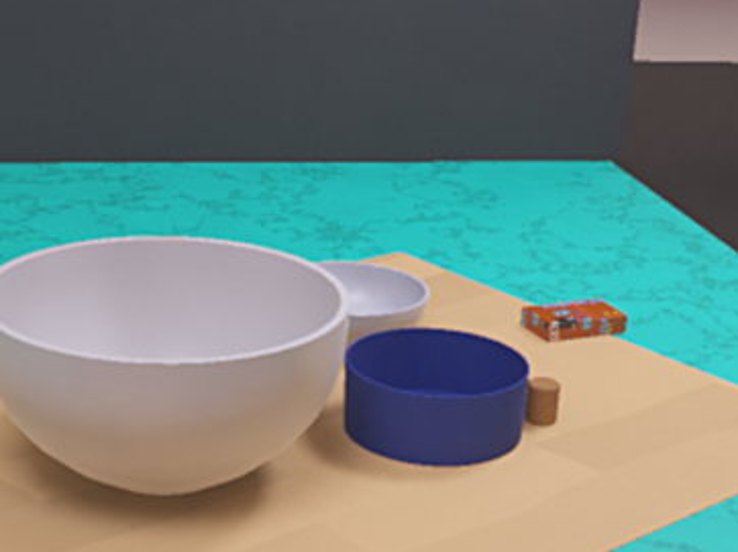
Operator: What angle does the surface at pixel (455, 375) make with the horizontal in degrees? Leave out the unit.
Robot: 88
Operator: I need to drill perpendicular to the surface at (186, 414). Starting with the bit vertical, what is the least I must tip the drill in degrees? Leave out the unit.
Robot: 82
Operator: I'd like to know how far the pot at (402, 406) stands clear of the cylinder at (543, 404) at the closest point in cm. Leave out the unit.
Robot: 0.5
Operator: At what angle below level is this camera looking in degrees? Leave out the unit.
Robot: 19
